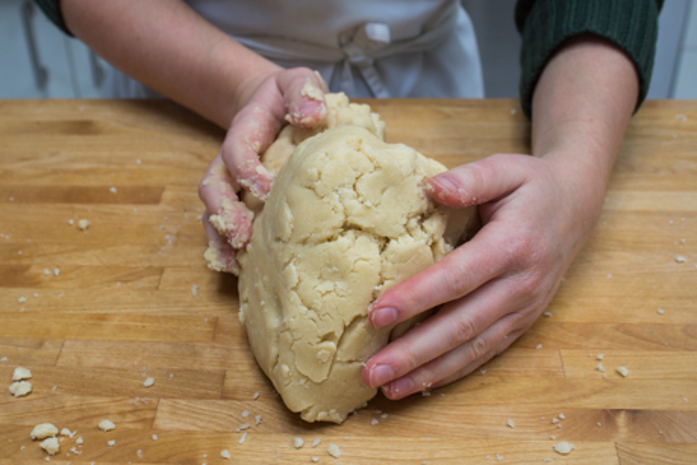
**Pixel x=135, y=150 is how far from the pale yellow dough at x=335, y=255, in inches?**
13.9 inches.

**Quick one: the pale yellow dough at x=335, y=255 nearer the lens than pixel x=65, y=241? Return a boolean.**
True

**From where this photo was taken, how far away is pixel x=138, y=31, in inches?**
35.4 inches.

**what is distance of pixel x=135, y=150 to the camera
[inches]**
36.7 inches.

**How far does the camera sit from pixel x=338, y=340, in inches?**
26.1 inches.

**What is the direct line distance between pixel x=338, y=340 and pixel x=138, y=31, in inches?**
15.7 inches.

